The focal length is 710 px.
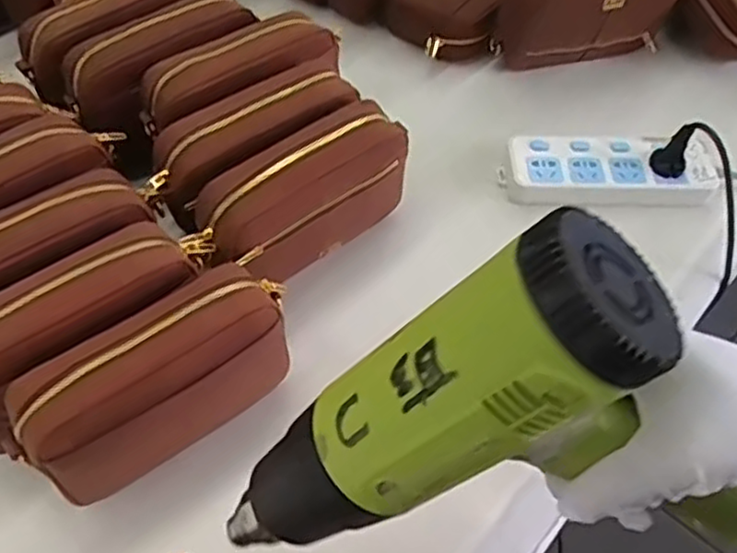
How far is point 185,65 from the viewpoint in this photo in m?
0.63

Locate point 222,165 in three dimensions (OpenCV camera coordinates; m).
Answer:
(-0.120, -0.091, 0.578)

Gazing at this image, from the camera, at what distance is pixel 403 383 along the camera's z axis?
28.7 centimetres

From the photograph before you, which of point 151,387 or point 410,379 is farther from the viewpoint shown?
point 151,387

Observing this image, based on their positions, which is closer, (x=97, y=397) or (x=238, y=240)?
(x=97, y=397)

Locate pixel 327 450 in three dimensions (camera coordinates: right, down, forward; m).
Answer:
(-0.018, 0.078, 0.317)

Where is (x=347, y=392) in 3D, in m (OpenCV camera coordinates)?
(-0.009, 0.051, 0.314)

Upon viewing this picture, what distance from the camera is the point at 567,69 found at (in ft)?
2.48

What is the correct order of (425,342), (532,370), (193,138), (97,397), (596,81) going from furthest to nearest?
1. (596,81)
2. (193,138)
3. (97,397)
4. (425,342)
5. (532,370)

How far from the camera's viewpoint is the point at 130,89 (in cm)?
61.9

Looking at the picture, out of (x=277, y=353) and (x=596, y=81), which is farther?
(x=596, y=81)

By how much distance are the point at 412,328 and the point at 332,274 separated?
36.7cm

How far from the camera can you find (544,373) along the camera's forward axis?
0.814ft

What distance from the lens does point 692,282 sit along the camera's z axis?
25.95 inches

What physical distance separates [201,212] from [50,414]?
0.19 metres

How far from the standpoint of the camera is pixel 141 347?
1.521 feet

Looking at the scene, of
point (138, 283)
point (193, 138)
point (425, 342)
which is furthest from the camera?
point (193, 138)

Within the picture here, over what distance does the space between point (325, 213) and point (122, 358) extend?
219 mm

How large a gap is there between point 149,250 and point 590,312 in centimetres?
36.9

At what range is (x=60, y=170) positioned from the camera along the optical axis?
1.879 feet

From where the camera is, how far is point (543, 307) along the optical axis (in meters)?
0.24

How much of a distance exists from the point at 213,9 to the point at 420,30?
0.24 m

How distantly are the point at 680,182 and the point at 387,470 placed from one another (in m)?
0.52
